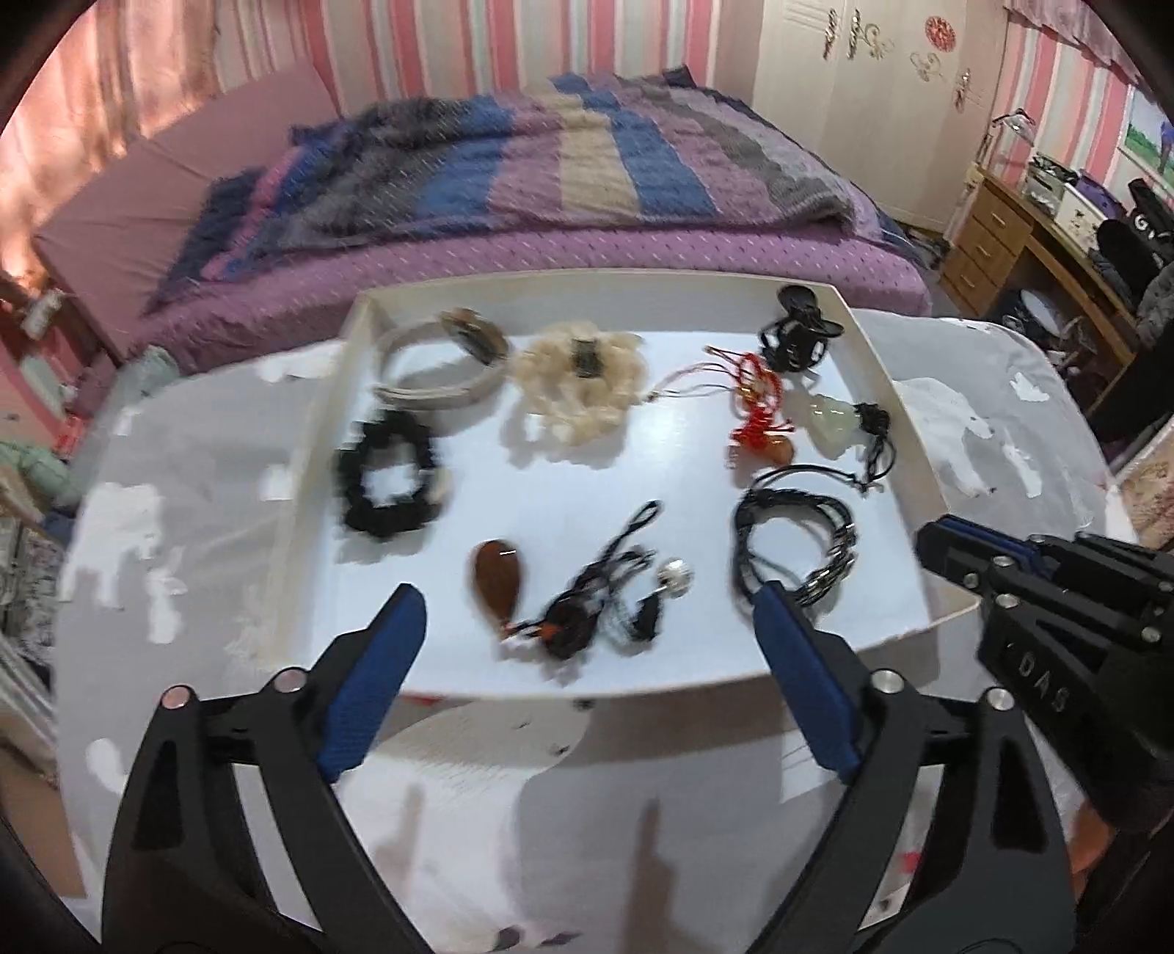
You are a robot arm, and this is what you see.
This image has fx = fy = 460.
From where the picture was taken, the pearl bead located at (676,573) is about 20 cm away.
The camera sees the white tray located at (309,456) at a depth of 19 cm.
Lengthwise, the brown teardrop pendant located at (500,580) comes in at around 4 cm.
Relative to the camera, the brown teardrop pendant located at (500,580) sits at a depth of 19 cm.
